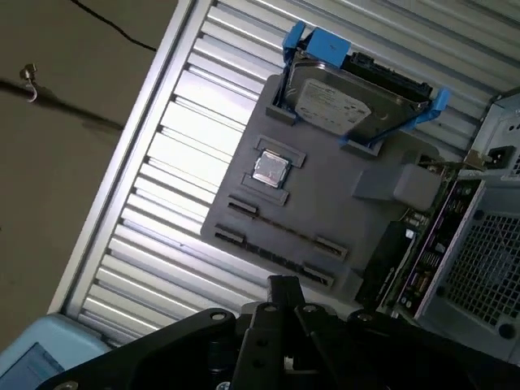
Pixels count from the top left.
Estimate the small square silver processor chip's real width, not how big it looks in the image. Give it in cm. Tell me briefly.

Around 3.6 centimeters across.

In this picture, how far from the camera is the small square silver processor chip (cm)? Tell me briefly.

The small square silver processor chip sits about 35.8 centimeters away.

